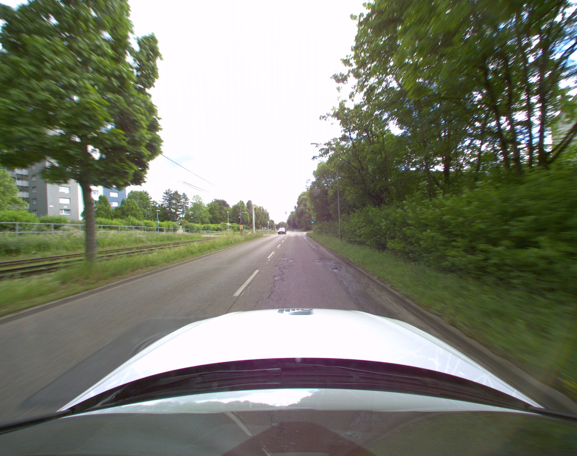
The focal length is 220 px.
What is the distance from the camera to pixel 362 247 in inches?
445

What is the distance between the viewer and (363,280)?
608 centimetres

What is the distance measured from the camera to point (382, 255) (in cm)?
845

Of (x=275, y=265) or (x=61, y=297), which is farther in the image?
(x=275, y=265)

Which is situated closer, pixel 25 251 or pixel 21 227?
pixel 25 251

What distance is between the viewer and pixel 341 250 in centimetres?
1116

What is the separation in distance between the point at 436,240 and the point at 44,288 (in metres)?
9.76

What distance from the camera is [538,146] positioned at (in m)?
6.34

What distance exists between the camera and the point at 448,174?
10.5m

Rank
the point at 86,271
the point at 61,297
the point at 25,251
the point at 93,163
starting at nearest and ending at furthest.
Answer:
1. the point at 61,297
2. the point at 93,163
3. the point at 86,271
4. the point at 25,251

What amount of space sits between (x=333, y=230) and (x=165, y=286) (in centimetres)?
1829

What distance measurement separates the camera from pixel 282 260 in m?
10.2

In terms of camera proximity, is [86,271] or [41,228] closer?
[86,271]

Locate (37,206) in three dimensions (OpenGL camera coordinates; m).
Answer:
(-60.93, 4.90, -51.66)

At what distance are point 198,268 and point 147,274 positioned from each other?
1669 mm

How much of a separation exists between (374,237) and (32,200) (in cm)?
7953

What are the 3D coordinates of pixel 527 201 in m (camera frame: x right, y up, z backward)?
(4.36, 0.46, -4.02)

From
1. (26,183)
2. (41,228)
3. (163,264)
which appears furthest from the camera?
(26,183)

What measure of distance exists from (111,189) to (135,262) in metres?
2.98

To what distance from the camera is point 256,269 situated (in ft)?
25.9

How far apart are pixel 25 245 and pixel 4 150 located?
38.7ft

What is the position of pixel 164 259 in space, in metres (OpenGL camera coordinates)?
(-5.53, -1.39, -9.31)

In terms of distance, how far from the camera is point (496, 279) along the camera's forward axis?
14.4ft
